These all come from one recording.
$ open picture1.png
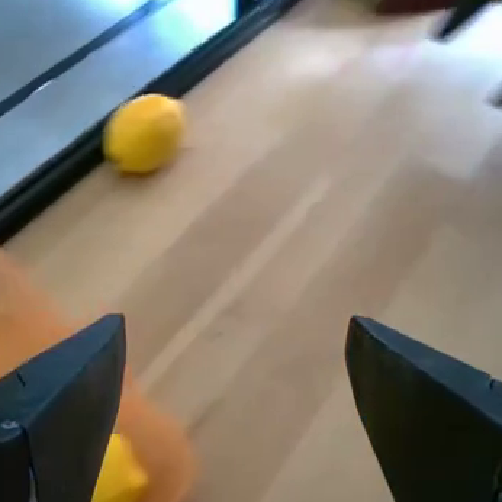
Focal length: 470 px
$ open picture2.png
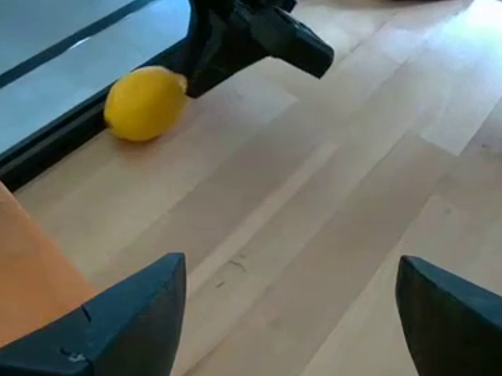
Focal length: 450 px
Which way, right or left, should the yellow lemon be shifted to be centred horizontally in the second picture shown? Right.
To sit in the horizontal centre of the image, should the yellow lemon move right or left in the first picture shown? Right.
